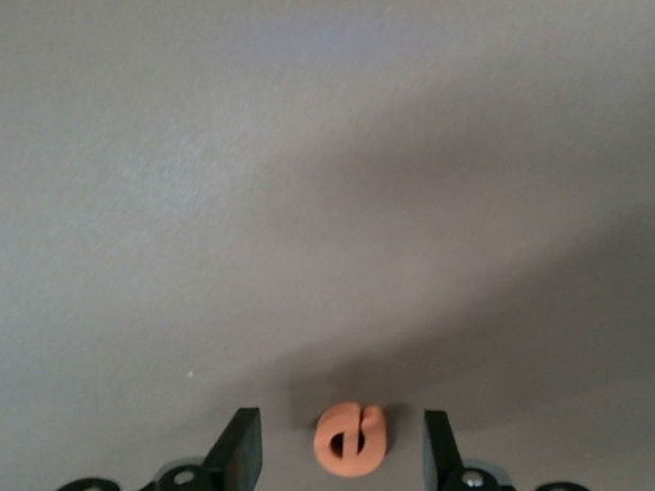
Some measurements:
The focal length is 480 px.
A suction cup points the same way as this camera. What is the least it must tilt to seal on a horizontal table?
12°

